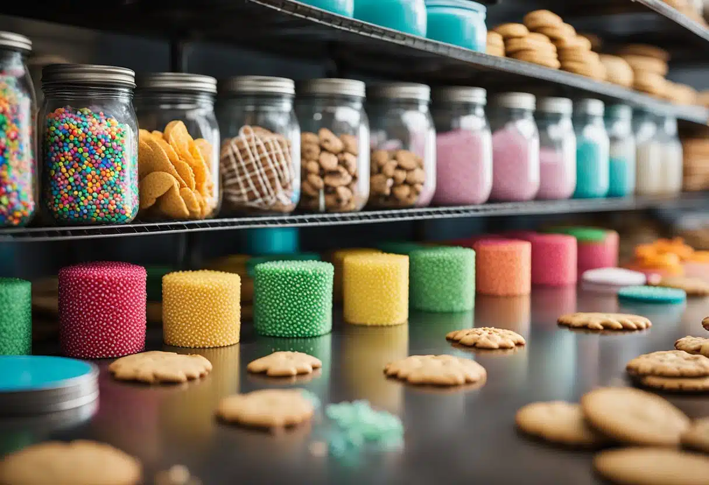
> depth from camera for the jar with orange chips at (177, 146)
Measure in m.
I'd say 1.138 m.
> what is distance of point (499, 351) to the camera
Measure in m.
Maybe 1.163 m.
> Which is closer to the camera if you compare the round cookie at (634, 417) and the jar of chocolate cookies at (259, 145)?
That would be the round cookie.
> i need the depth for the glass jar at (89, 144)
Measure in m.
The camera is 1.046 m from the glass jar at (89, 144).
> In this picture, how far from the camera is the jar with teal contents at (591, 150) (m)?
Close to 1.672 m.
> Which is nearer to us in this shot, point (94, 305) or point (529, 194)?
It looks like point (94, 305) is nearer.
